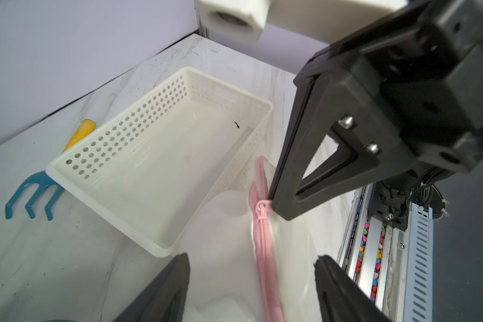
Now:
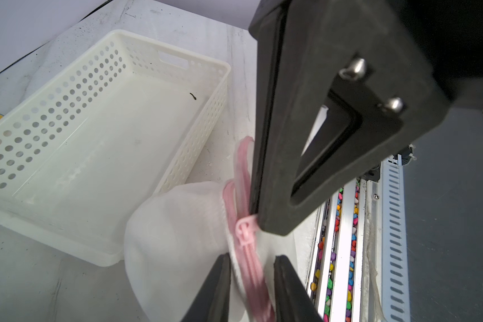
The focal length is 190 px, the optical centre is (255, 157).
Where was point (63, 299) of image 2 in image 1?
[114, 279]
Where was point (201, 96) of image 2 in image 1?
[244, 125]
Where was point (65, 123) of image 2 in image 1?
[136, 135]
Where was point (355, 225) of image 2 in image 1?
[377, 271]
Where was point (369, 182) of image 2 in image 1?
[396, 230]
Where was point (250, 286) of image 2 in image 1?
moved
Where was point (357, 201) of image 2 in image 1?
[381, 247]
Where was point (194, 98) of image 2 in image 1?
[238, 126]
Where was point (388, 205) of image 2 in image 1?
[414, 257]
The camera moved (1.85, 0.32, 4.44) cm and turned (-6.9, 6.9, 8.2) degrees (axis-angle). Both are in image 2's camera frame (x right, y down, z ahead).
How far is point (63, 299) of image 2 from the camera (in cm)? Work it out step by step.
In image 1: (114, 279)
Lens distortion: small, but non-square pixels can throw off triangulation
Depth ≈ 24.6 cm
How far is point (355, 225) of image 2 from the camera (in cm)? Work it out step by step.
In image 1: (377, 271)
Lens distortion: small, but non-square pixels can throw off triangulation
Depth ≈ 33.5 cm
